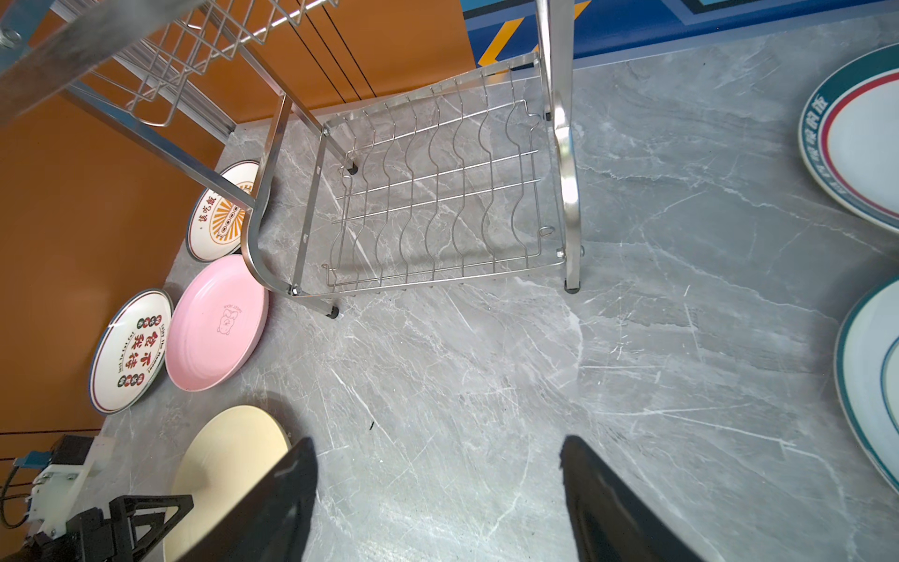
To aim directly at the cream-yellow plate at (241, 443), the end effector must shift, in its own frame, down.
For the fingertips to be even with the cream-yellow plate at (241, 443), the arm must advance 0.221 metres.
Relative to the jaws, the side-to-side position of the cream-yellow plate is 0.259 metres left.
